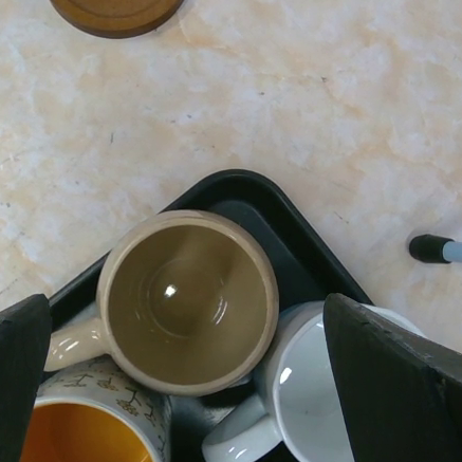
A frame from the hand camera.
Input: Vertically in the image, from the dark walnut coaster at [115, 13] to the white mug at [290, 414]: up or down?
A) down B) up
Output: A) down
Input: Is the width of the beige cup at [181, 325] smaller than 6.3 cm?
A) Yes B) No
Output: B) No
Input: Hey, how would you shift the beige cup at [181, 325] so it ends up where the dark walnut coaster at [115, 13] is? Use the camera's left/right, up/down and forward/back.
A) left by 4.7 cm; up by 21.4 cm; forward by 1.7 cm B) left by 4.7 cm; down by 21.4 cm; forward by 1.7 cm C) right by 4.7 cm; up by 21.4 cm; forward by 1.7 cm D) right by 4.7 cm; down by 21.4 cm; forward by 1.7 cm
Output: A) left by 4.7 cm; up by 21.4 cm; forward by 1.7 cm
Input: The white mug is fixed in place; which horizontal direction should the beige cup be shifted to reach it?
A) right B) left
Output: A) right
